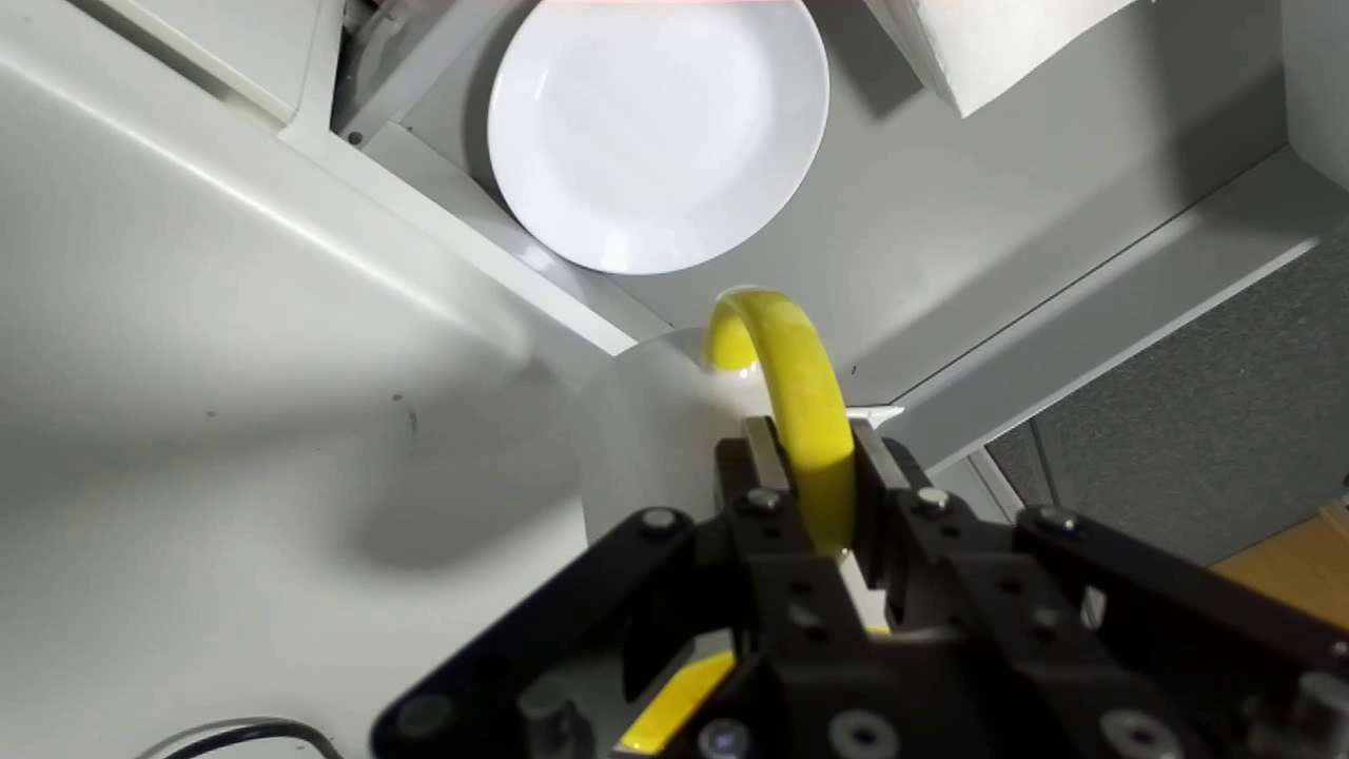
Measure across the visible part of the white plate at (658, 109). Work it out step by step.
Physical size ≈ 18.8 cm
Opposite edges: (488, 137), (820, 137)
Apparent size = 820 − 488 = 332 px
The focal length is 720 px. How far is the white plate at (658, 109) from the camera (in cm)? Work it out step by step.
Depth = focal length × physical size / apparent size = 720 × 18.8 / 332 = 40.8 cm
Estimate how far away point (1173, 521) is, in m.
3.147
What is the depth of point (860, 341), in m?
0.596
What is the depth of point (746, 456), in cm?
15.2
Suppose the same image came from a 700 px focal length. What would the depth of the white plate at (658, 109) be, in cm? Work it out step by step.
Depth = focal length × physical size / apparent size = 700 × 18.8 / 332 = 39.6 cm
